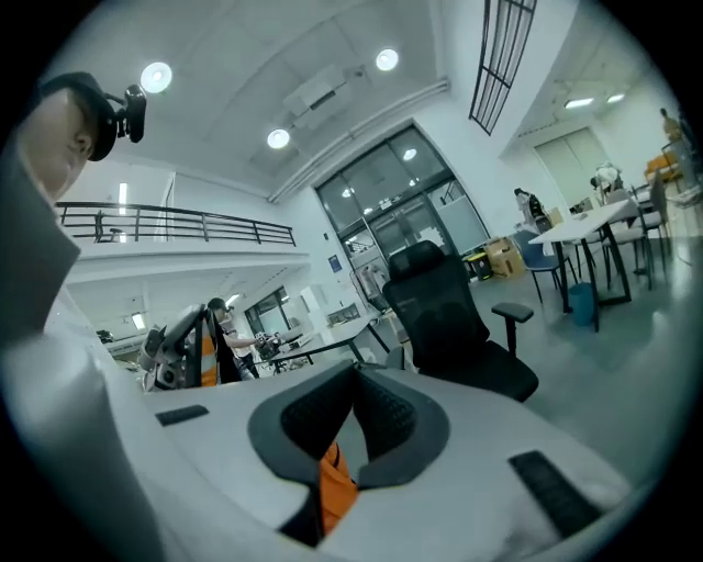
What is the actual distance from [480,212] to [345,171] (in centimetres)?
388.5

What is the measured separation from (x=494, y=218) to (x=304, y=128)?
5.39 meters

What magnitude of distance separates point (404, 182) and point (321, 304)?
4.03 m

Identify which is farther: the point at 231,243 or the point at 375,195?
the point at 375,195

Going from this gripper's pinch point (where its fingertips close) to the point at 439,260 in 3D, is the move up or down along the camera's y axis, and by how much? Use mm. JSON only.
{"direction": "up", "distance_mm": 160}

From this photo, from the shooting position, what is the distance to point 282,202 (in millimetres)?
5088

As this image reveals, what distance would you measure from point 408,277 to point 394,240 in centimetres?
337.5

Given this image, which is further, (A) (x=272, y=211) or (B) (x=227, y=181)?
(A) (x=272, y=211)

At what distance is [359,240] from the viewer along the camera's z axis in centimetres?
456.1

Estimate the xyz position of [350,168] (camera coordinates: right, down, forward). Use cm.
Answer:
(-5.0, -333.0, 448.5)

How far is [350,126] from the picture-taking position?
3719mm

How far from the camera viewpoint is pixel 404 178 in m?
3.94

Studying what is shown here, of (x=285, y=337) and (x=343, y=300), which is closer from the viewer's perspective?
(x=285, y=337)

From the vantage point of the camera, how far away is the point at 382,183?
4.19 metres

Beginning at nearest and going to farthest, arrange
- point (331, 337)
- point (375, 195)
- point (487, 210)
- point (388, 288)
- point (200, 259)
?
1. point (388, 288)
2. point (331, 337)
3. point (200, 259)
4. point (487, 210)
5. point (375, 195)

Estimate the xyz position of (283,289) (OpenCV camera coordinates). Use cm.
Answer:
(-244.0, 38.7, 563.9)

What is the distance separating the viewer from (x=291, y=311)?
4.86 m

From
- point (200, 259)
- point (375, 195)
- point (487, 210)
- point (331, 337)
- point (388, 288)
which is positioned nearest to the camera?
point (388, 288)

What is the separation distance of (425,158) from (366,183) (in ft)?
5.84

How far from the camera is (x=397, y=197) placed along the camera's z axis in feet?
12.89

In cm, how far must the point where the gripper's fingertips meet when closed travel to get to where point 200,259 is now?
335.6

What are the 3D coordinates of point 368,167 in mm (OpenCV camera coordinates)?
(462, -3227, 4283)

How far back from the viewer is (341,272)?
178.47 inches

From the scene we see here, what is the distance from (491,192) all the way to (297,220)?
5311 mm

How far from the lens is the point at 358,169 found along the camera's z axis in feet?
14.45

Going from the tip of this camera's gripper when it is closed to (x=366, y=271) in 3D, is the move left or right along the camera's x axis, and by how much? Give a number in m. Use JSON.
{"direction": "right", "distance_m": 0.342}

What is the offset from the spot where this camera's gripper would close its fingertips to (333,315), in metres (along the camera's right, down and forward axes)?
(-0.521, 0.971, 4.366)
